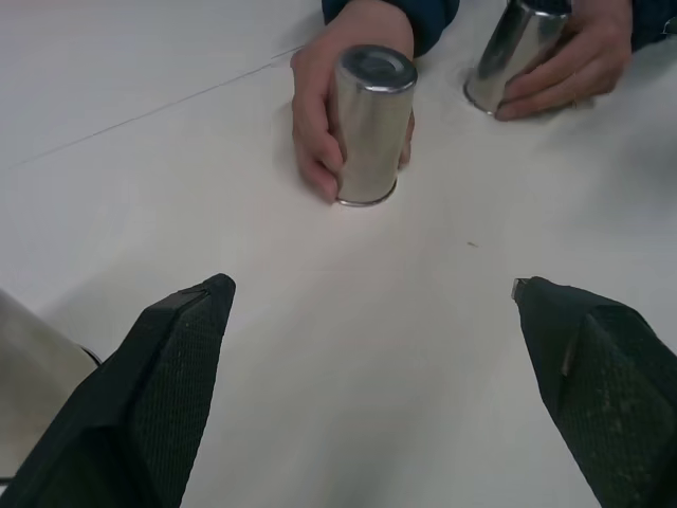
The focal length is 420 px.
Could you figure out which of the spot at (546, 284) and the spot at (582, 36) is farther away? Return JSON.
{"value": "spot at (582, 36)"}
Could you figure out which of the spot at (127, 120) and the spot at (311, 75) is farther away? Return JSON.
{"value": "spot at (127, 120)"}
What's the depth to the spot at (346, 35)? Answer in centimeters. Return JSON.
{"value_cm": 26.9}
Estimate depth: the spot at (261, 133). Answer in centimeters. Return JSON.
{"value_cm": 30.4}
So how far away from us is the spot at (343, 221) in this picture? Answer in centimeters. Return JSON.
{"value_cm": 26.7}
